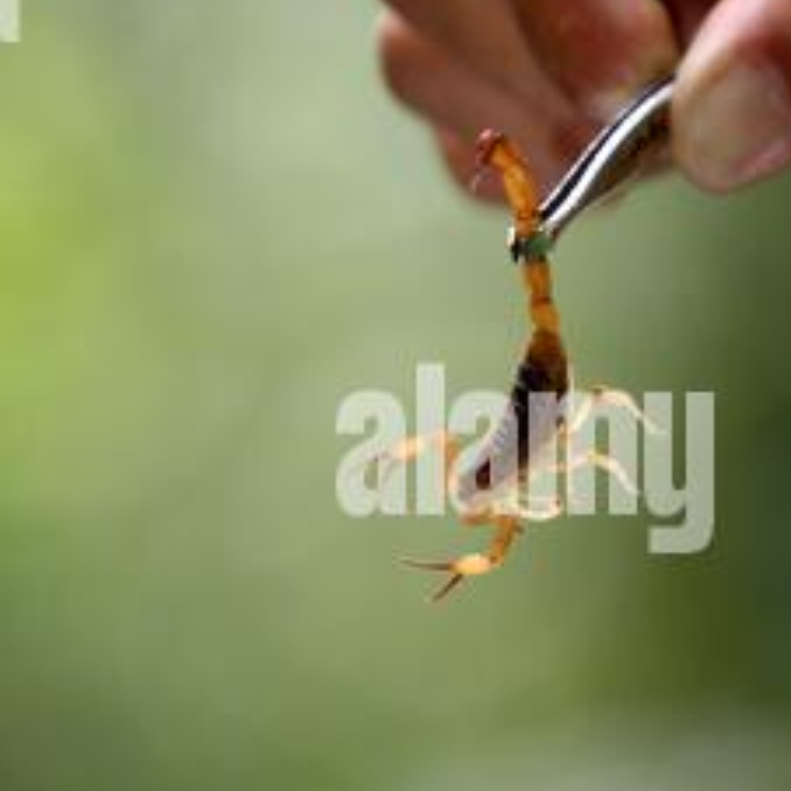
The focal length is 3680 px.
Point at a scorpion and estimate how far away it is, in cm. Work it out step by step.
Position in the image: (526, 404)
Endpoints: (491, 572), (519, 152)
Apparent span = sqrt((519 - 491)**2 + (572 - 152)**2) = 421 px
Actual span ~ 4.7 cm
Distance from the camera = focal length * actual span / apparent span = 3680 * 4.7 / 421 = 41.1 cm
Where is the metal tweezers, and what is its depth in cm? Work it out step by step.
Position in the image: (610, 162)
Endpoints: (537, 246), (673, 82)
Apparent span = sqrt((673 - 537)**2 + (246 - 82)**2) = 213 px
Actual span ~ 2.5 cm
Distance from the camera = focal length * actual span / apparent span = 3680 * 2.5 / 213 = 43.2 cm
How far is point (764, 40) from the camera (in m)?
0.43
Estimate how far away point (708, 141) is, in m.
0.43
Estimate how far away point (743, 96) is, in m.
0.43
